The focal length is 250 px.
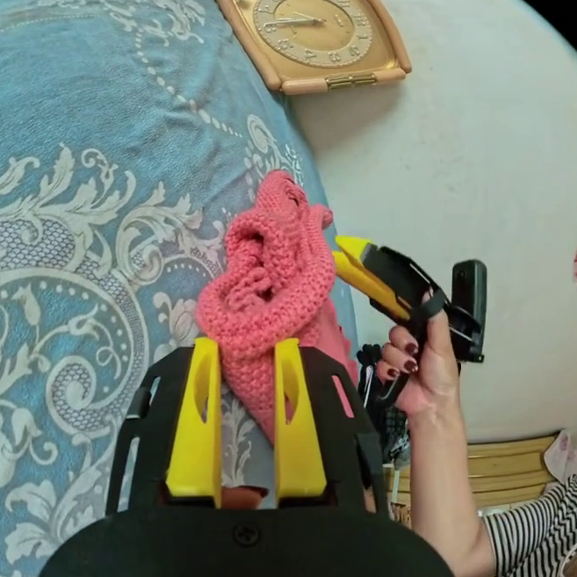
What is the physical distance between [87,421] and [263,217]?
0.210 m

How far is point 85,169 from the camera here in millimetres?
117

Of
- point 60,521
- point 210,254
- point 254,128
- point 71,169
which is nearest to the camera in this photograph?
point 60,521

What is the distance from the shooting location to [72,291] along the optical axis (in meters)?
0.102

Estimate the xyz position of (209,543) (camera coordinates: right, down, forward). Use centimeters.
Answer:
(-1.5, 5.3, 3.1)

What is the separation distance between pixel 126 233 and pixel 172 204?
0.057 meters

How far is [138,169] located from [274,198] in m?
0.164

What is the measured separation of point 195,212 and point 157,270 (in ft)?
0.255

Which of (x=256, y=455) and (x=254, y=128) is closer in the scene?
(x=256, y=455)

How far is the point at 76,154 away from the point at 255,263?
169 millimetres

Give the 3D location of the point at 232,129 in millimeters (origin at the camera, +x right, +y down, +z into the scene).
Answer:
(-67, -227, 310)

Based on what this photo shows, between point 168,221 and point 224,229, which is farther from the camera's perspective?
point 224,229

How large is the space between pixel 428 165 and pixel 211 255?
764mm

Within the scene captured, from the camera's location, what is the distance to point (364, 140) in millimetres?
681

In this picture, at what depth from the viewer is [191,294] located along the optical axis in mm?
194

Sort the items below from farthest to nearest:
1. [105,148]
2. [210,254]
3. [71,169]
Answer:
[210,254] > [105,148] > [71,169]

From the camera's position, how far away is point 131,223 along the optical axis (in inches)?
5.85

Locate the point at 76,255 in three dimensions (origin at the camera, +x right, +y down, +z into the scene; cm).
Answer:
(-11.8, -2.7, 10.8)

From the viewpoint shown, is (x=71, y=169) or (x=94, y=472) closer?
(x=94, y=472)

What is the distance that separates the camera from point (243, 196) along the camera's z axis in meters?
0.307

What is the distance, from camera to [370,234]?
846 mm

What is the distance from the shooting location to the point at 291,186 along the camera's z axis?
341 millimetres

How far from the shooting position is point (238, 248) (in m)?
0.239
